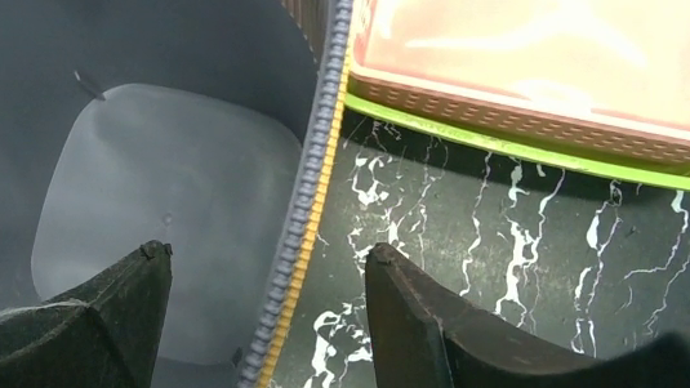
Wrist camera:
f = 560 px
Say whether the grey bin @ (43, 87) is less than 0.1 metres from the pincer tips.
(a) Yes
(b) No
b
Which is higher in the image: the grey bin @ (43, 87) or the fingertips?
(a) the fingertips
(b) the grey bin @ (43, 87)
b
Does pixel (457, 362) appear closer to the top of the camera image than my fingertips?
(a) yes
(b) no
b
